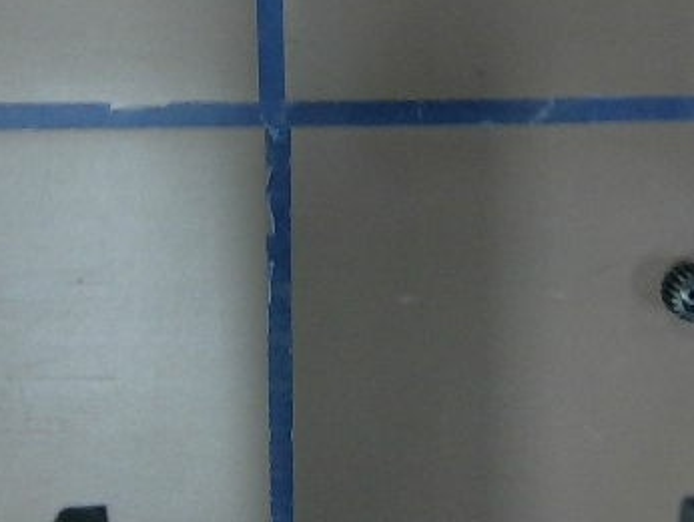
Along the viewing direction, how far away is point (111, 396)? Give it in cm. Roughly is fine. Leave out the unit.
38
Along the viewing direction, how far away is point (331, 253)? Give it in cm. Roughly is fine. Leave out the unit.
37
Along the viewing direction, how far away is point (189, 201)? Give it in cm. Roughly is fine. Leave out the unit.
36
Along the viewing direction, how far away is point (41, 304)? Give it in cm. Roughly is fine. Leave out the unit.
37
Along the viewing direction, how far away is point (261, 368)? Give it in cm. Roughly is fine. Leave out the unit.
38
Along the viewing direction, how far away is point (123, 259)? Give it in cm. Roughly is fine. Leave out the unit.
37
